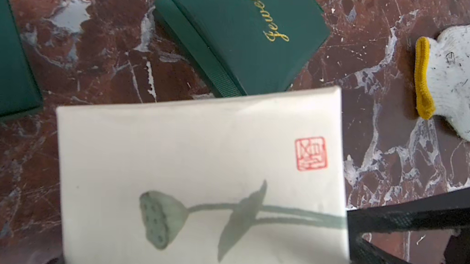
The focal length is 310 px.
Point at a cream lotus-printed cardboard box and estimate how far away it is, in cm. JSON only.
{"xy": [205, 236], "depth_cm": 8.9}
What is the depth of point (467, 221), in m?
0.134
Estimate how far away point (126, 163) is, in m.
0.091
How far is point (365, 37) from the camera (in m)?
0.291
